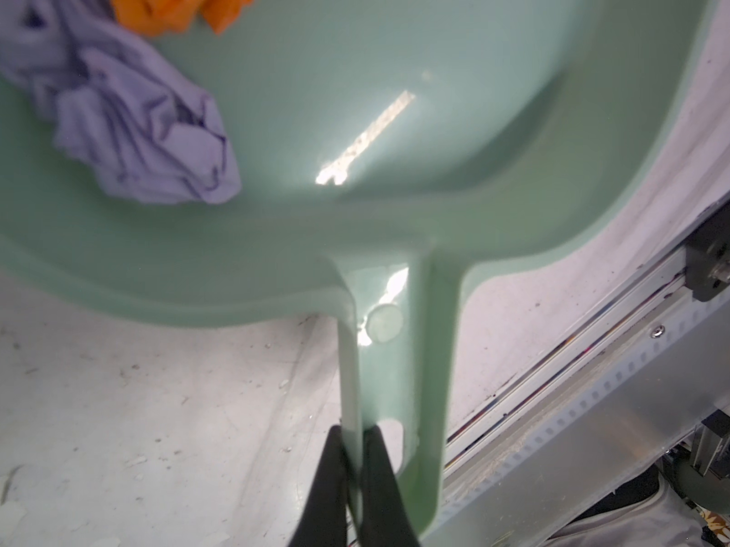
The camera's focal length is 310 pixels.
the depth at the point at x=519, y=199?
8.8 centimeters
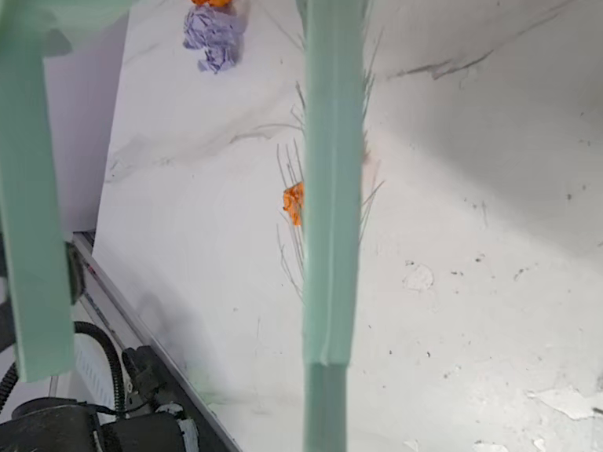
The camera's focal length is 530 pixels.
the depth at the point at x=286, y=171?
34.7 centimeters
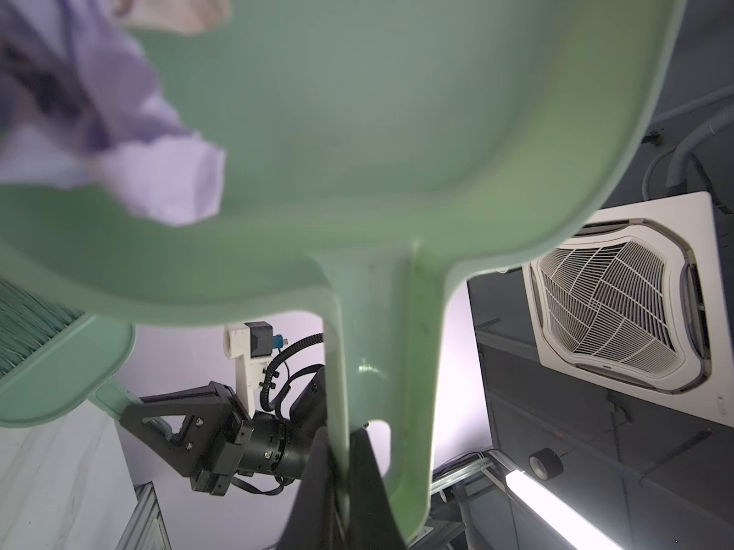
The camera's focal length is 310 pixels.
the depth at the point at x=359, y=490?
7.0 centimeters
